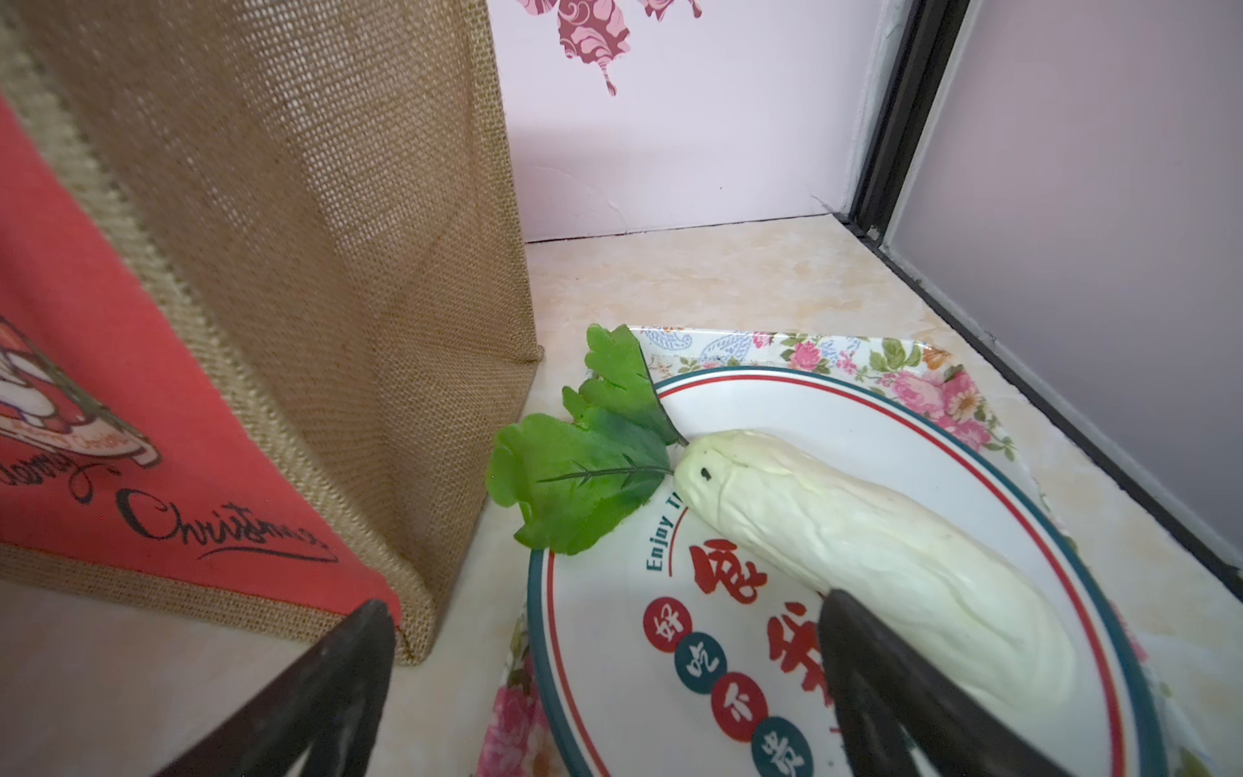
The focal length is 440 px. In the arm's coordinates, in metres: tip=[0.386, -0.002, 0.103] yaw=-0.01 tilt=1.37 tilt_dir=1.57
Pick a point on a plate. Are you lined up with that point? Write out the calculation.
Plate: pixel (874, 417)
Spot straight below the gripper: (624, 738)
Gap right in the picture: about 0.134 m
Gap up in the picture: about 0.122 m
Picture right, in the arm's axes = (cos(yaw), sin(yaw)) = (cos(-0.01), sin(-0.01)) = (1.000, -0.010)
Picture up, in the arm's axes = (-sin(yaw), cos(yaw)) = (0.010, 1.000)
Move = gap right * picture right + gap up * picture up = 0.134 * (1.000, -0.010) + 0.122 * (0.010, 1.000) = (0.135, 0.121) m
Goal = tip + move = (0.386, -0.002) + (0.135, 0.121) = (0.521, 0.119) m
Distance to move = sqrt(0.135^2 + 0.121^2) = 0.181 m
Lined up (within 0.02 m)? 0.181 >= 0.02, so no
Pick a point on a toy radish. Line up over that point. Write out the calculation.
Toy radish: pixel (840, 524)
Spot straight below the gripper: (624, 738)
Gap right in the picture: about 0.081 m
Gap up in the picture: about 0.048 m
Picture right, in the arm's axes = (cos(yaw), sin(yaw)) = (cos(-0.01), sin(-0.01)) = (1.000, -0.010)
Picture up, in the arm's axes = (-sin(yaw), cos(yaw)) = (0.010, 1.000)
Move = gap right * picture right + gap up * picture up = 0.081 * (1.000, -0.010) + 0.048 * (0.010, 1.000) = (0.081, 0.047) m
Goal = tip + move = (0.386, -0.002) + (0.081, 0.047) = (0.467, 0.045) m
Distance to move = sqrt(0.081^2 + 0.047^2) = 0.094 m
Lined up to begin with (within 0.02 m)? 0.094 >= 0.02, so no
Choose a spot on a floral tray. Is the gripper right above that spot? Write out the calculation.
Floral tray: pixel (928, 384)
Spot straight below the gripper: (624, 738)
Gap right in the picture: about 0.185 m
Gap up in the picture: about 0.159 m
Picture right, in the arm's axes = (cos(yaw), sin(yaw)) = (cos(-0.01), sin(-0.01)) = (1.000, -0.010)
Picture up, in the arm's axes = (-sin(yaw), cos(yaw)) = (0.010, 1.000)
Move = gap right * picture right + gap up * picture up = 0.185 * (1.000, -0.010) + 0.159 * (0.010, 1.000) = (0.187, 0.157) m
Goal = tip + move = (0.386, -0.002) + (0.187, 0.157) = (0.573, 0.155) m
Distance to move = sqrt(0.187^2 + 0.157^2) = 0.244 m
Lined up (within 0.02 m)? 0.244 >= 0.02, so no
